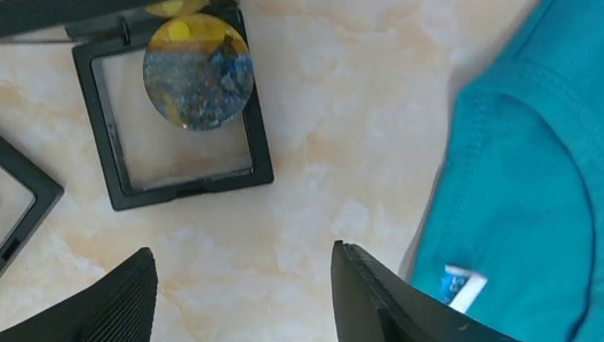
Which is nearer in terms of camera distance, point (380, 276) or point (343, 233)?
point (380, 276)

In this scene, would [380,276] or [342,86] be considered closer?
[380,276]

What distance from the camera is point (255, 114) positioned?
7.83 inches

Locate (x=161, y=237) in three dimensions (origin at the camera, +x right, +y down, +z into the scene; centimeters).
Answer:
(-6.2, 2.9, 21.4)

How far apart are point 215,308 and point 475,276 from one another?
0.111 meters

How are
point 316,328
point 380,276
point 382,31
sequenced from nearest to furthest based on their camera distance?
point 380,276 → point 382,31 → point 316,328

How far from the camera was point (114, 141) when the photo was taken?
201 mm

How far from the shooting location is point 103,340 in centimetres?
9.2

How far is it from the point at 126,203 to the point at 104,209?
17mm

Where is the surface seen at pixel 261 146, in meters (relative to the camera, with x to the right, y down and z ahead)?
(-0.017, -0.010, 0.200)

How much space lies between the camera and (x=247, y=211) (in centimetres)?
21.2

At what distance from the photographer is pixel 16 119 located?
0.203 metres

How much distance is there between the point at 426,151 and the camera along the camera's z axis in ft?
0.686

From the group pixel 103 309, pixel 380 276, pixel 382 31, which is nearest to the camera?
pixel 103 309

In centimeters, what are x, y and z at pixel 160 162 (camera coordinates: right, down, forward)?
(-6.1, -0.3, 20.7)

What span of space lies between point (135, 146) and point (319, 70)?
8.3cm

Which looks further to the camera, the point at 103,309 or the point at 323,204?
the point at 323,204

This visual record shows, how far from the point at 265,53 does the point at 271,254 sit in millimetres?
85

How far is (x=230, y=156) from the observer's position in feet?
0.683

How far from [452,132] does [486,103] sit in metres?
0.016

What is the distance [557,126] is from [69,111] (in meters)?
0.195

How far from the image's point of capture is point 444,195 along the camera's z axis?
0.210 m

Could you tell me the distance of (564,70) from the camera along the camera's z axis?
0.193 m
